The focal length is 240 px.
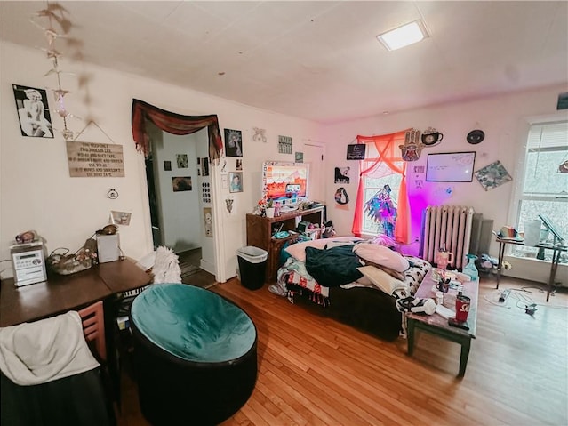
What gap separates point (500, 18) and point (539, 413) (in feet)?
8.13

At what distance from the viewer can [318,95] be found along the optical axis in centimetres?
298

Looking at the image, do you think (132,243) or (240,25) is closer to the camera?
(240,25)

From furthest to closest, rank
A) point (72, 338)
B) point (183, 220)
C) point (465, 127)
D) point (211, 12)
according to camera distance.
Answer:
point (183, 220) → point (465, 127) → point (211, 12) → point (72, 338)

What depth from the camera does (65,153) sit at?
6.57 feet

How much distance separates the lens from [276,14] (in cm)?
147

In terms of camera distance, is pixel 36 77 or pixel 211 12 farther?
pixel 36 77

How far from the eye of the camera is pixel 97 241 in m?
2.08

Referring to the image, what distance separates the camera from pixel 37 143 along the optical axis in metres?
1.88

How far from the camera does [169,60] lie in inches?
80.7

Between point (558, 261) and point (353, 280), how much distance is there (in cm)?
250

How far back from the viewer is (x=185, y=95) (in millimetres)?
2724

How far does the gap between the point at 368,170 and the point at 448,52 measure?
8.00 feet

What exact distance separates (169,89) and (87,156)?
108cm

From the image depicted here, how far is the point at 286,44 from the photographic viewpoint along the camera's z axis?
1810 mm

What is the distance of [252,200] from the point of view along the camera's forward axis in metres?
3.57

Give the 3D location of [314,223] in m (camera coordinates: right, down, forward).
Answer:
(0.56, 0.20, 4.44)

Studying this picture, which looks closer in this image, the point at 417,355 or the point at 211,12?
the point at 211,12

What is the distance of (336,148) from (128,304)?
13.5 ft

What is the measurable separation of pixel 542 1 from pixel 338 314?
2610 millimetres

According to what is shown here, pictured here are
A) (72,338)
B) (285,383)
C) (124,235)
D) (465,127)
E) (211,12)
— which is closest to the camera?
(72,338)

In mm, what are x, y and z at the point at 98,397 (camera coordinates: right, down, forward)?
(-944, 941, 1213)

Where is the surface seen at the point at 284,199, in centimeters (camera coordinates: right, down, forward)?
(0, -20, 363)
